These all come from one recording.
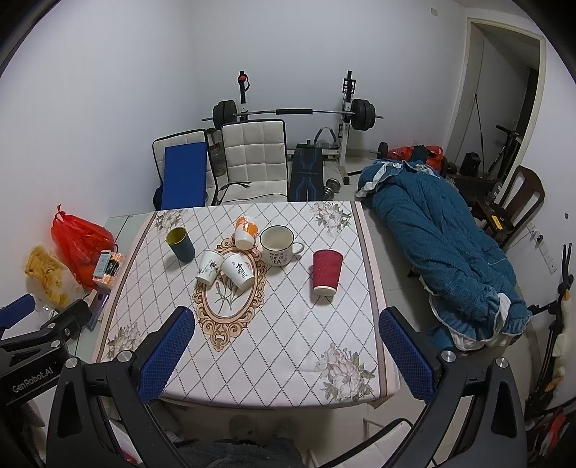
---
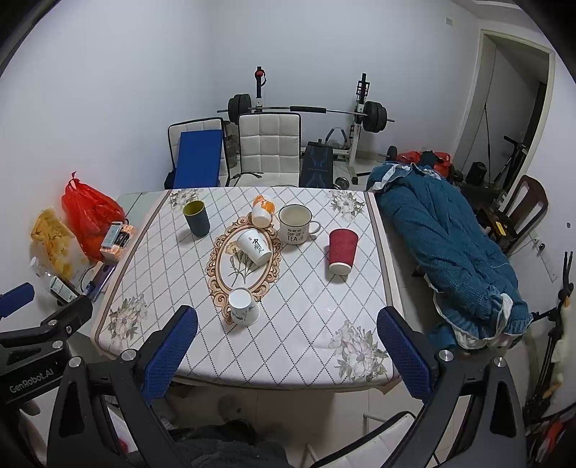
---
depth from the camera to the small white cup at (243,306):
45.1cm
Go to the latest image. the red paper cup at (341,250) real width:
7.6cm
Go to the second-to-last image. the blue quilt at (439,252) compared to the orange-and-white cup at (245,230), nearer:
the orange-and-white cup
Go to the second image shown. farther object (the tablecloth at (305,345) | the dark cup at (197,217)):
the dark cup
